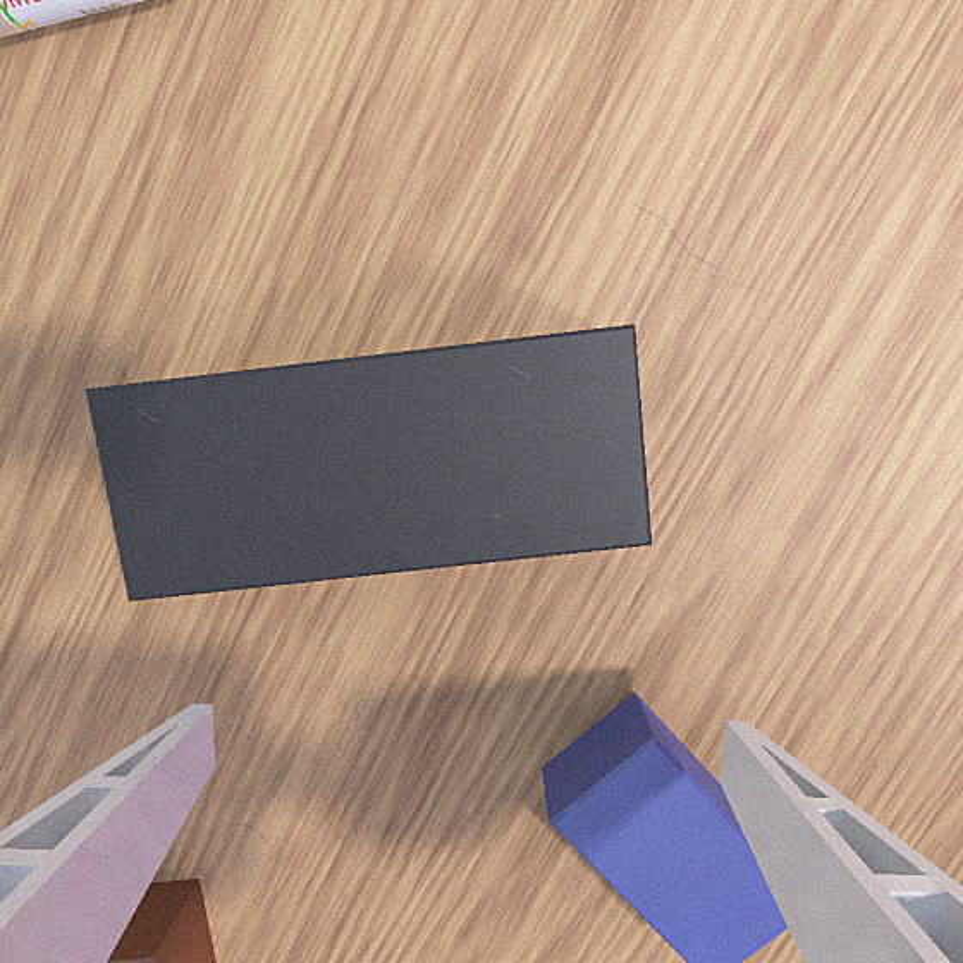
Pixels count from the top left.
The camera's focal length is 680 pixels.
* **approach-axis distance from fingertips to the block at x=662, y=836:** 0.9cm
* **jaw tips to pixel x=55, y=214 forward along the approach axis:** 3.7cm
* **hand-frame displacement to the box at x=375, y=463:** left by 1.7cm, up by 5.5cm, forward by 0.4cm
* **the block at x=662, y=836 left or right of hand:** right
